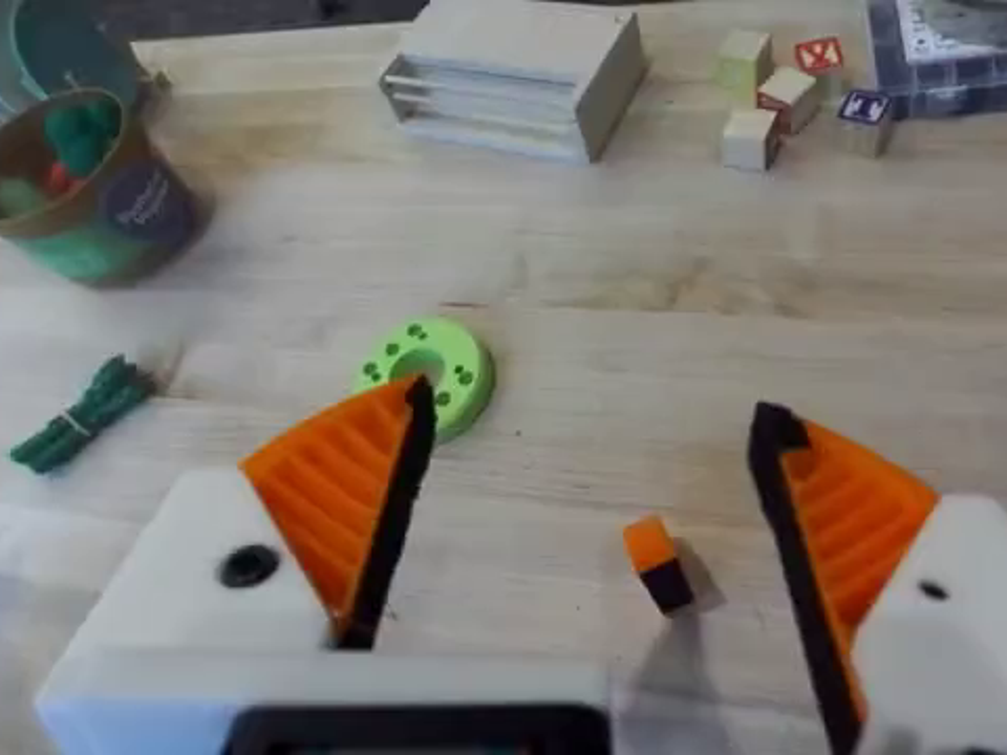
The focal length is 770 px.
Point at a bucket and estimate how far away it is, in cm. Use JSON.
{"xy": [87, 185], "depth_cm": 53.9}
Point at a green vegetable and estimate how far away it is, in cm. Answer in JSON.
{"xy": [82, 412], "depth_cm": 53.5}
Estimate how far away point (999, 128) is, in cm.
50.8
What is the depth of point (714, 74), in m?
0.595
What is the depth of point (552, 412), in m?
0.476
